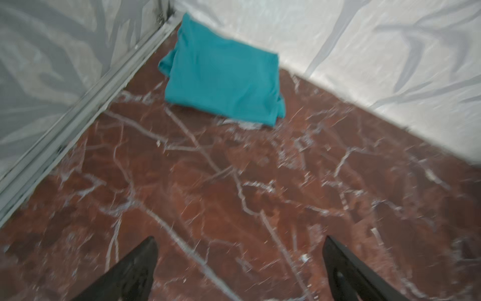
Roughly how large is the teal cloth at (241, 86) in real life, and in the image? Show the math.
Real span: about 24.6 cm
Edges: (168, 53), (284, 106)
Apparent span = sqrt((284 - 168)^2 + (106 - 53)^2) = 128 px
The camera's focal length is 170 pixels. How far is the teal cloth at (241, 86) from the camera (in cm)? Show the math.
Depth = focal length * real span / apparent span = 170 * 24.6 / 128 = 32.7 cm
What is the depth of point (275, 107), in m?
0.33
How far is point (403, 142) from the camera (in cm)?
42.0
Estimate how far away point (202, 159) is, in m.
0.28
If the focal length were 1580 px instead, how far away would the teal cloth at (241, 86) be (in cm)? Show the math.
Depth = focal length * real span / apparent span = 1580 * 24.6 / 128 = 303.7 cm
